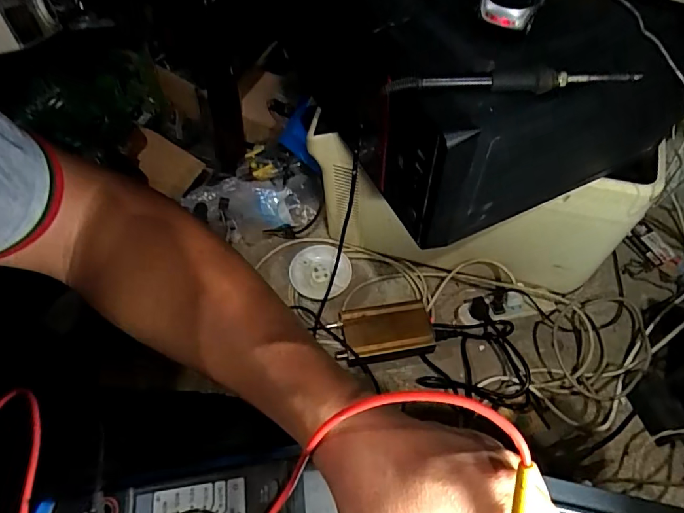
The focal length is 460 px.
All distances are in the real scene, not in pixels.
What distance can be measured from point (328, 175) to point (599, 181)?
1.276 ft

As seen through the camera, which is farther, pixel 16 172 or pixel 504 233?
pixel 504 233

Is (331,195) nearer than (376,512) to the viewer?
No

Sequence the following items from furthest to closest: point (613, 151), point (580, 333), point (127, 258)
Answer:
1. point (580, 333)
2. point (613, 151)
3. point (127, 258)

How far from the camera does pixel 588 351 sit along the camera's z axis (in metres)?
0.745

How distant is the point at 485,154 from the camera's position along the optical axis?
39.2cm

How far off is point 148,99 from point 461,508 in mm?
924

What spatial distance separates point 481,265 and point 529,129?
0.424 meters

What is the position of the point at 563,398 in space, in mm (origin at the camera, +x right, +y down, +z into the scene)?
(360, 230, 718)

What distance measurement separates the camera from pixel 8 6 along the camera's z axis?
1.893 ft

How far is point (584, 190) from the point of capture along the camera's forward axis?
574mm

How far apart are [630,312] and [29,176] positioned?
0.866 metres

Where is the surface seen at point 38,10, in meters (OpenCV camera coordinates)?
(-0.384, -0.313, 0.627)

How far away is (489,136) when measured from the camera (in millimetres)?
380

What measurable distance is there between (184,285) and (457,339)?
61.7cm

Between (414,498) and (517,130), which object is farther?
(517,130)

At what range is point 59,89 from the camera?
0.650 metres

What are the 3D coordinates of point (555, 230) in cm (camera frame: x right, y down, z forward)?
(31.5, -3.8, 65.2)

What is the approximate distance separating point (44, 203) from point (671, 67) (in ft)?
1.633

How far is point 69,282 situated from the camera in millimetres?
302

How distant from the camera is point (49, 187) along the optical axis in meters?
0.265

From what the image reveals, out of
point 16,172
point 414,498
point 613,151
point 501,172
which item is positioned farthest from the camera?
point 613,151

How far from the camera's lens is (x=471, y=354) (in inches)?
30.91
